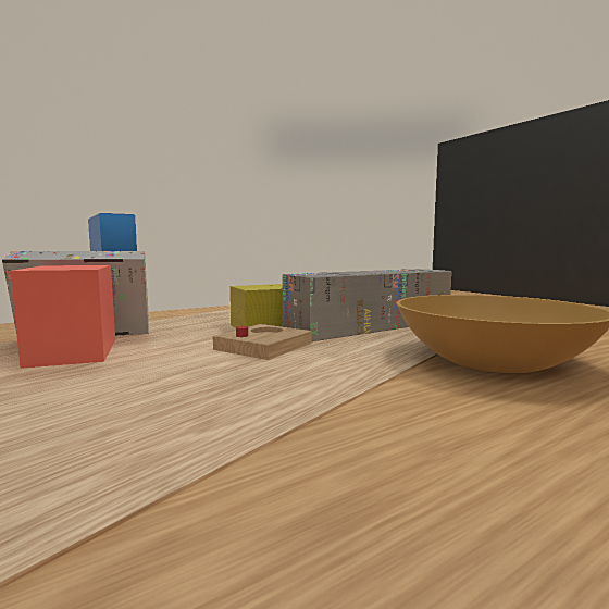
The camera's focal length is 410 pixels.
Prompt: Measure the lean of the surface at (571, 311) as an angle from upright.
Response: Approx. 26°

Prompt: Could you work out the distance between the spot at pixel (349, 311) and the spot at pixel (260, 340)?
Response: Approx. 11.0 cm

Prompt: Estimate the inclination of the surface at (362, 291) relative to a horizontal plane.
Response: Approx. 90°

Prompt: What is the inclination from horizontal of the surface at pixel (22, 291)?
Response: Approx. 90°

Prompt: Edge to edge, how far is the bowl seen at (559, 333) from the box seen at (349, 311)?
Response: Approx. 5.2 cm

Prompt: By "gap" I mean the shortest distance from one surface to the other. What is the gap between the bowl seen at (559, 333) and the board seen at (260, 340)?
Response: Approx. 8.3 cm

